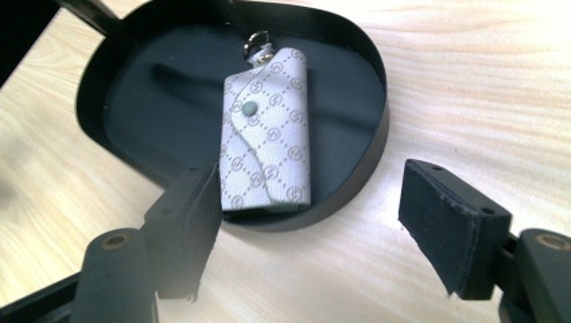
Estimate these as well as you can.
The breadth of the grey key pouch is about 2.3 inches.
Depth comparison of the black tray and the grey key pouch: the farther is the grey key pouch.
